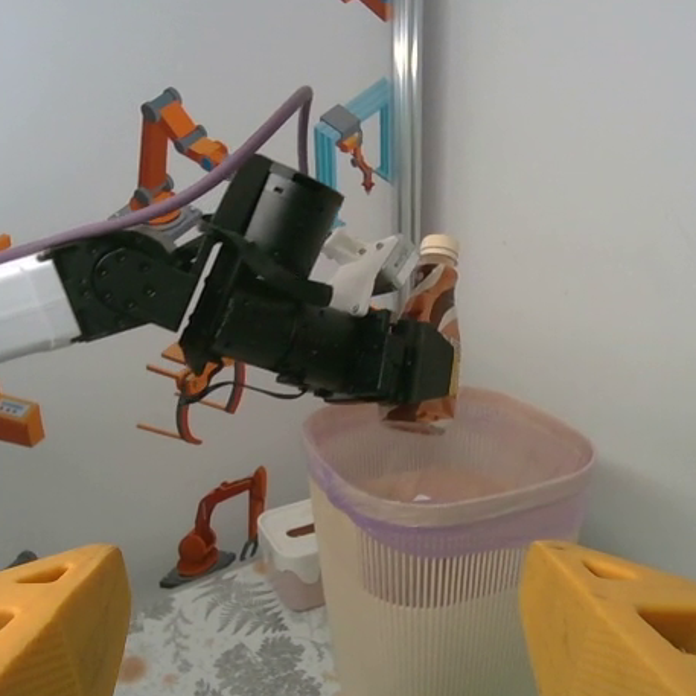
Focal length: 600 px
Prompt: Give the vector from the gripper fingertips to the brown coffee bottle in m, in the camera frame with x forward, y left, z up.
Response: (0.373, -0.084, 0.074)

